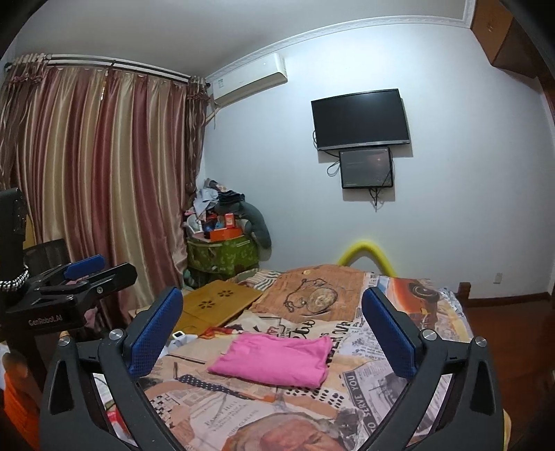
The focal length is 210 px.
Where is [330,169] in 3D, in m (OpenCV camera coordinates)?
(0.475, -0.488, 1.623)

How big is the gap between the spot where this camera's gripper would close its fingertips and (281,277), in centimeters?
92.9

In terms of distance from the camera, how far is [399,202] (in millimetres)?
1377

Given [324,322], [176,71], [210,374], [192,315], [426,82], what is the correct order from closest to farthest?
[210,374], [324,322], [192,315], [426,82], [176,71]

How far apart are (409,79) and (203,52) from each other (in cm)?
192.0

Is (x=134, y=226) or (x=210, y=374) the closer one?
(x=210, y=374)

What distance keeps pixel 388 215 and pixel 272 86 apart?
1.572m

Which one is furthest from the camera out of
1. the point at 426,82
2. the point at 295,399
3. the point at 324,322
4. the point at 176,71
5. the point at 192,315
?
the point at 176,71

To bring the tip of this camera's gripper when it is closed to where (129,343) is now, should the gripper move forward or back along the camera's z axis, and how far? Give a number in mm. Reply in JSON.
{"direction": "back", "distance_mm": 67}

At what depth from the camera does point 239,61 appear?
1786 mm

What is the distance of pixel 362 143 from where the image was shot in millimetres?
1376

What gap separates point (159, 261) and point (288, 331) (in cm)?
146.4

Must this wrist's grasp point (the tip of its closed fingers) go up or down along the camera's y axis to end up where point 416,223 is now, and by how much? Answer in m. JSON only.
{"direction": "up", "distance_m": 0.086}

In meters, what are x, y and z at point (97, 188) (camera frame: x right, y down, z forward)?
(-1.374, -0.333, 1.267)

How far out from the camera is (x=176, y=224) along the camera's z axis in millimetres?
1965

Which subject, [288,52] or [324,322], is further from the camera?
[288,52]

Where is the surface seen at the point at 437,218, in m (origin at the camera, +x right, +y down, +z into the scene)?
(1.221, -0.087, 1.228)

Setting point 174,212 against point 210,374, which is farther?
point 174,212

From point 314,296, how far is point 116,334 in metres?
0.855

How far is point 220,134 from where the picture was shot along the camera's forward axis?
216.3 centimetres

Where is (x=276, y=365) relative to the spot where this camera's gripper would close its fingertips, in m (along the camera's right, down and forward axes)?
(0.010, 0.252, 0.267)

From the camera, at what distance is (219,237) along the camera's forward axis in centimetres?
175.1

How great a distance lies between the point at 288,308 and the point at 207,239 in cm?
121.3

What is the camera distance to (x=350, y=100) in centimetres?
134.2

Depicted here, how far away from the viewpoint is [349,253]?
1.616m

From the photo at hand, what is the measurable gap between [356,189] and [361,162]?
0.750 ft

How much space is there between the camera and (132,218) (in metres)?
1.523
